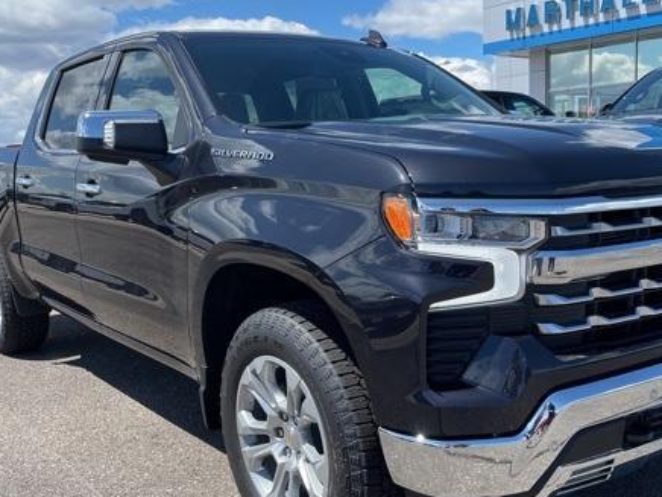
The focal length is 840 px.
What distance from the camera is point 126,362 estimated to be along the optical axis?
18.6ft

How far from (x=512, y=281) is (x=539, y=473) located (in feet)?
1.77

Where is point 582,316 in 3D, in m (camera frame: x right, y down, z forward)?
(0.73, 0.20, 2.37)

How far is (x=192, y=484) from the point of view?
142 inches

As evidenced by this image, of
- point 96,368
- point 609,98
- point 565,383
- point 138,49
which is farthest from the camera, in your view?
point 609,98

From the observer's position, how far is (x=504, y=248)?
230 cm

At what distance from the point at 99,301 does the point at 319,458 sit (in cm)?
190

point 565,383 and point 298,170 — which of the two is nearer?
point 565,383

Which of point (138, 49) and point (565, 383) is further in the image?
point (138, 49)

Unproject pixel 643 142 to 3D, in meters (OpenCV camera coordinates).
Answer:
(1.04, -0.36, 2.74)

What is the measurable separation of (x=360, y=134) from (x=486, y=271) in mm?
857

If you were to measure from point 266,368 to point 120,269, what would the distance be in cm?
129

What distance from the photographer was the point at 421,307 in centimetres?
229

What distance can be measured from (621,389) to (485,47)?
1025 inches

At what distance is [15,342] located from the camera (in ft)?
19.2

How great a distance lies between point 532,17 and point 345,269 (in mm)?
24323

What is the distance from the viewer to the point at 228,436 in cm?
310

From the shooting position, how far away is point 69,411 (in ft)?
15.4

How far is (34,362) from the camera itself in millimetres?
5815

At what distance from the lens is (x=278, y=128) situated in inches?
127

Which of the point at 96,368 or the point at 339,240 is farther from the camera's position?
the point at 96,368

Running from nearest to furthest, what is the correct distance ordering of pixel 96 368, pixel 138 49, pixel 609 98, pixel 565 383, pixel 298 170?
pixel 565 383 → pixel 298 170 → pixel 138 49 → pixel 96 368 → pixel 609 98

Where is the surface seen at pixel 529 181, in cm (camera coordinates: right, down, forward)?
(57, -19, 237)
